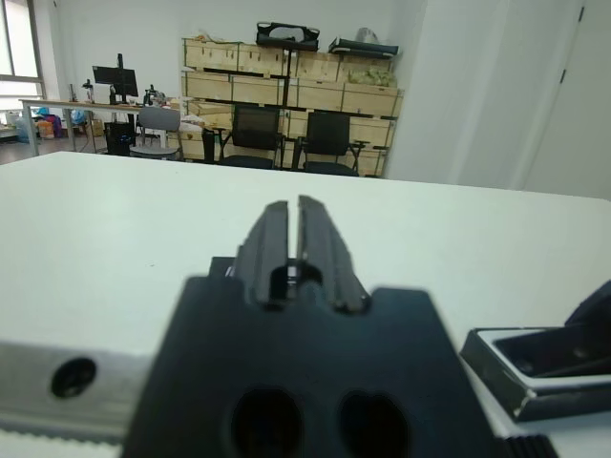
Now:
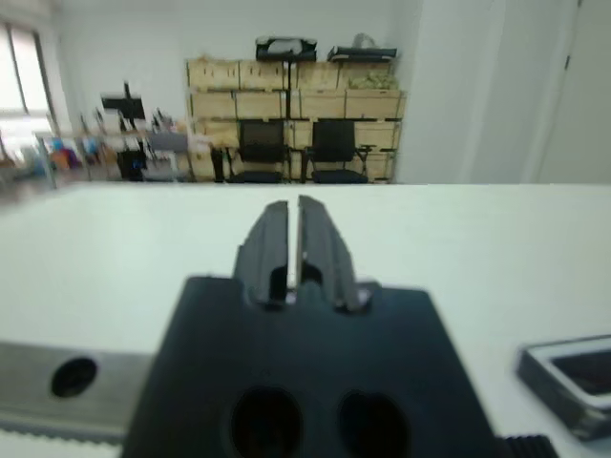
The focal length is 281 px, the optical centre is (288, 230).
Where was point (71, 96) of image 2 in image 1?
[61, 64]
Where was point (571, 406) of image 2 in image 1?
[510, 387]
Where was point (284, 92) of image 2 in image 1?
[282, 79]
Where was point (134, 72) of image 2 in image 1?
[129, 47]
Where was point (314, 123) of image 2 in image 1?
[310, 114]
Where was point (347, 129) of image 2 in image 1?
[343, 123]
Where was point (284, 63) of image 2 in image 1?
[285, 50]
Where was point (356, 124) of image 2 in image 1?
[352, 119]
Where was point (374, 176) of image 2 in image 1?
[365, 173]
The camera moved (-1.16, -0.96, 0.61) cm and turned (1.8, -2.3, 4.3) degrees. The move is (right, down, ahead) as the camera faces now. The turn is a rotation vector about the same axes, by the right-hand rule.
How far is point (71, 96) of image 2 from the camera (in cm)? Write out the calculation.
In image 1: (61, 64)
Lens distortion: small
Without the rotation = (61, 64) rotated by (-1.8, 2.3, -4.3) degrees = (72, 97)
Parallax in x = 72 - 71 = 1 px, too small to triangulate
Depth by eye ≈ 342.1 cm
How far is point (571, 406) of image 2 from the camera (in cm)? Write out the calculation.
In image 1: (510, 387)
Lens distortion: too large to triangulate
Depth by eye ≈ 13.6 cm
